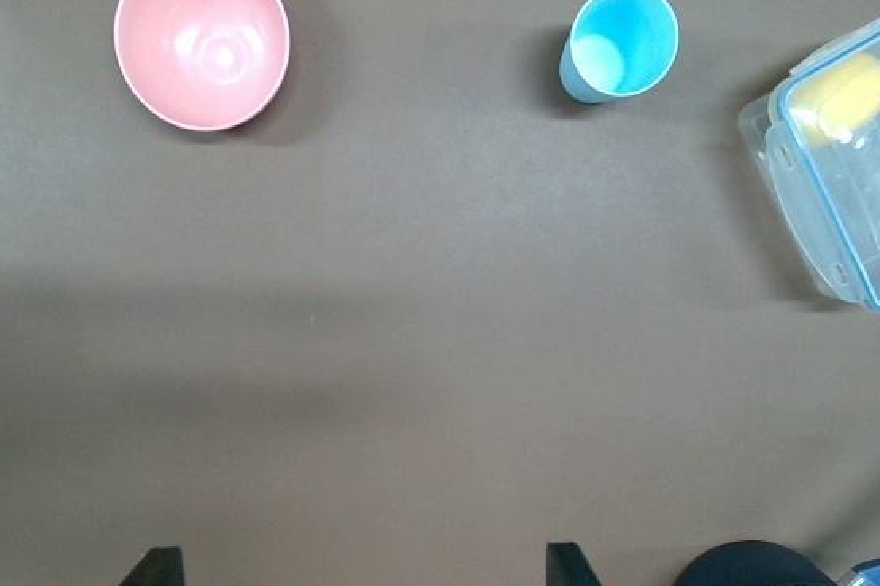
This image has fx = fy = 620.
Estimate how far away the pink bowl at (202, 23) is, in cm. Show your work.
True size ≈ 13.0 cm
Edges: (115, 37), (288, 37)
Apparent size = 288 - 115 = 173 px
Depth = focal length * true size / apparent size = 620 * 13.0 / 173 = 46.6 cm
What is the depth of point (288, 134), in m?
0.522
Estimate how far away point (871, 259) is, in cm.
47.2
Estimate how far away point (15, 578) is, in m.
0.599
